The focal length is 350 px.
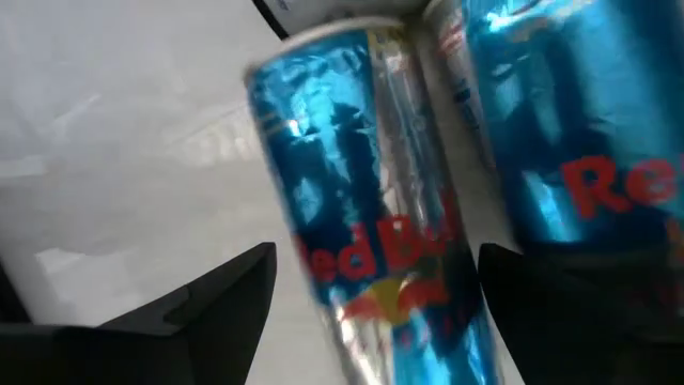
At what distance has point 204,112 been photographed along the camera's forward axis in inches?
5.77

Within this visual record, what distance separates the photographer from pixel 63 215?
0.578 ft

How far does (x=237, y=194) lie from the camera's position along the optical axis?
0.15 m

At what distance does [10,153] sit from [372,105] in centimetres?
20.6

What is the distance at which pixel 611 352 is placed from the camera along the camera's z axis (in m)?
0.06

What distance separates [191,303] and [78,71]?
5.95 inches

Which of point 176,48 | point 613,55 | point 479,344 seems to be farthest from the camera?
point 176,48

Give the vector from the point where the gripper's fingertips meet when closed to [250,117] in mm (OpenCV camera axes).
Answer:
(-49, -52, 33)

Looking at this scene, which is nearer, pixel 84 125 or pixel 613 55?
pixel 613 55

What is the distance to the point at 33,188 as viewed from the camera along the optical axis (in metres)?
0.18

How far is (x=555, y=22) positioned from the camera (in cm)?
6.2

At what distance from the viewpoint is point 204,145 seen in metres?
0.15

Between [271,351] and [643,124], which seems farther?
[271,351]

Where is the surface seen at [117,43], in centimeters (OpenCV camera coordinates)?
(-10.0, -6.7, 15.0)

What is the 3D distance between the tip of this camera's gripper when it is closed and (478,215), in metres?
0.04

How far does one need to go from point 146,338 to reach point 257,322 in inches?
1.68

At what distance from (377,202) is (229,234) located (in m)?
0.10

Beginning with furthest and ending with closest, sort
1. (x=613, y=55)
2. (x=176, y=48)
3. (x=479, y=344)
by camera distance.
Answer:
(x=176, y=48)
(x=479, y=344)
(x=613, y=55)

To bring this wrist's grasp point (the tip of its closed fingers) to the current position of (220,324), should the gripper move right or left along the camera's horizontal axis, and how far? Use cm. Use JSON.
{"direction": "left", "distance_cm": 3.6}

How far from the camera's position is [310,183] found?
79 mm

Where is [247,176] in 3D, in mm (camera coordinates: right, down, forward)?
(-42, -8, 148)

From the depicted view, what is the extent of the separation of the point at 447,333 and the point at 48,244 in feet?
0.69

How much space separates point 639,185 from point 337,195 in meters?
0.06

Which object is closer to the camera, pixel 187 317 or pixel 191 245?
pixel 187 317

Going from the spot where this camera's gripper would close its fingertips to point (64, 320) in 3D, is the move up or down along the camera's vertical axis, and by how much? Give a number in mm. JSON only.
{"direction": "down", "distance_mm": 50}

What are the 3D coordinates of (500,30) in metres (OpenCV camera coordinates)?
(0.030, -0.032, 0.066)

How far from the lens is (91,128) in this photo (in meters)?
0.16
